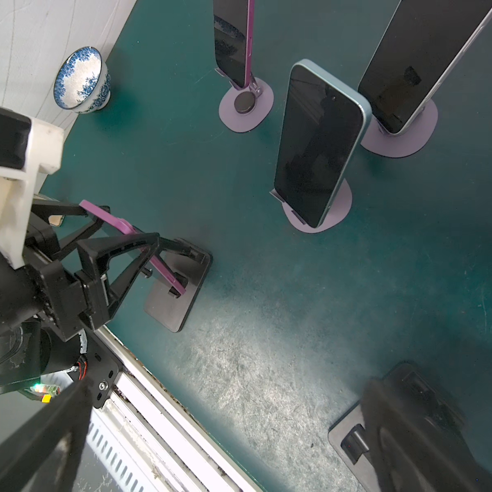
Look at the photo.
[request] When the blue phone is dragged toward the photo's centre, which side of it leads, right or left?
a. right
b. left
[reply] b.
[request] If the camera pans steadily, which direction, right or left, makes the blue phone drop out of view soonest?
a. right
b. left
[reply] b.
